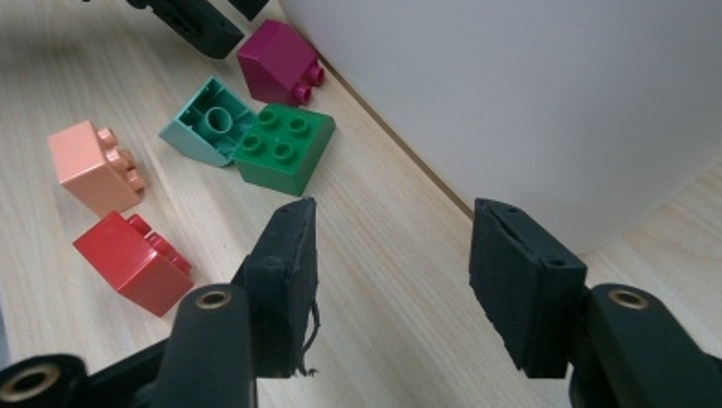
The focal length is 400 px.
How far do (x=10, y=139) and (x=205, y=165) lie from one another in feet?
0.39

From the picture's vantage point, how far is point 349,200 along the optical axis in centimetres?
19.0

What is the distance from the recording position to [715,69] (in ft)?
0.26

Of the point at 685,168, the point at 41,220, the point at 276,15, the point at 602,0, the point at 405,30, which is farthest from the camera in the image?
the point at 276,15

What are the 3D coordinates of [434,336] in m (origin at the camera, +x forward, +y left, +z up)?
(0.156, -0.029, -0.052)

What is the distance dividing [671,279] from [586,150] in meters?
0.10

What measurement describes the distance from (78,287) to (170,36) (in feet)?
0.57

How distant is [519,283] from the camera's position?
2.98 inches

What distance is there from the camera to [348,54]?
7.70 inches

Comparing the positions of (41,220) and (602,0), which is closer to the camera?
(602,0)

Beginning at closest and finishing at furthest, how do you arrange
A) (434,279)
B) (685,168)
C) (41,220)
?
(685,168) → (434,279) → (41,220)

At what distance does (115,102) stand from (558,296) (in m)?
0.25

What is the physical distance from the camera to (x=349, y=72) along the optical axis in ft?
0.67

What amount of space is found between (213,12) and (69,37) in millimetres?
146

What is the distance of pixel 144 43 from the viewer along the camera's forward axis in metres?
0.26

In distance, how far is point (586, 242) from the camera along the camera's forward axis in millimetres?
144

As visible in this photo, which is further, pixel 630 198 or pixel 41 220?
pixel 41 220

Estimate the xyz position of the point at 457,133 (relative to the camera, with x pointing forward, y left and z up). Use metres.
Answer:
(0.150, -0.036, 0.026)

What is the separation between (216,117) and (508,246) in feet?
0.55

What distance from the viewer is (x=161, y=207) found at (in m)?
0.19

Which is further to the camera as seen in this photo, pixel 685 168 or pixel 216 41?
pixel 216 41

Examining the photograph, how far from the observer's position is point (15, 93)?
0.788 feet

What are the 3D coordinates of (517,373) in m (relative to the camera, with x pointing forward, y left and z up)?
(0.147, -0.058, -0.063)
